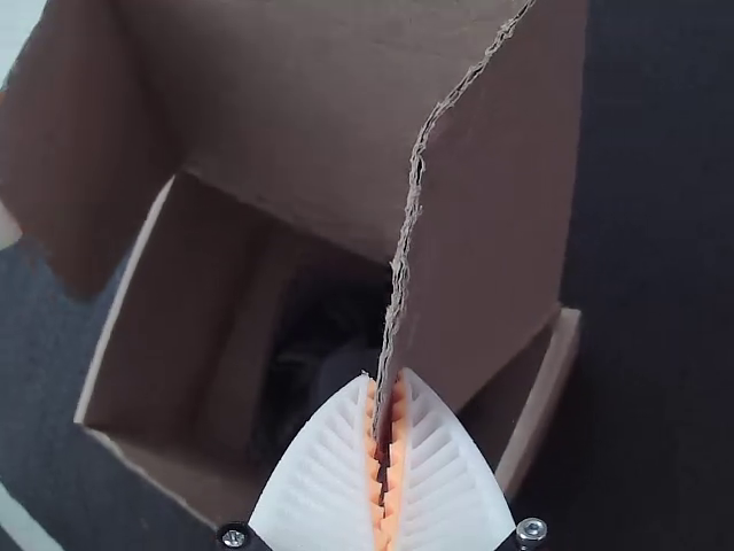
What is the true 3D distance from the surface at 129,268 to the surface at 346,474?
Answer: 6.8 inches.
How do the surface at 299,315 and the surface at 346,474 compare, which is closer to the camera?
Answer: The surface at 346,474.
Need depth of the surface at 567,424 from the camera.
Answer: 10.5 inches.
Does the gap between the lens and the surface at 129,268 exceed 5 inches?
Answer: Yes.
